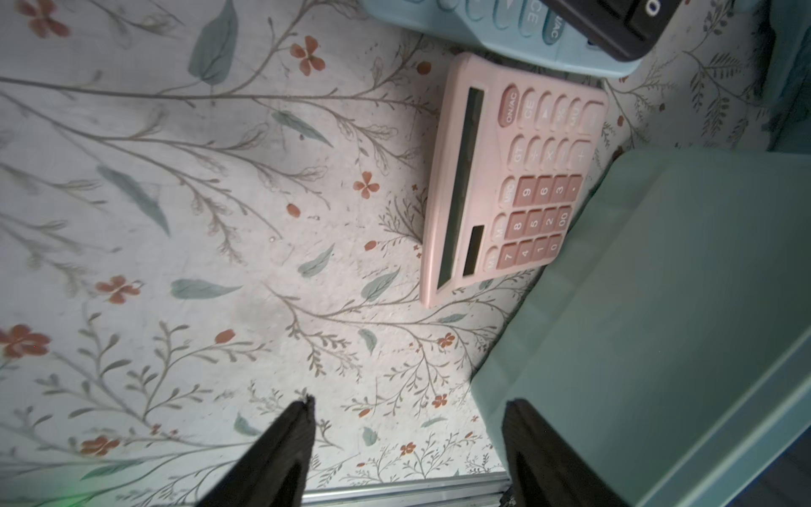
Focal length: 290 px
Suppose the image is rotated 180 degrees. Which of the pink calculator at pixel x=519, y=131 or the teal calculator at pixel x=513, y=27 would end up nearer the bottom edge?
the teal calculator
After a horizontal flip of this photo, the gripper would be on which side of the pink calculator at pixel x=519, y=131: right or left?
right
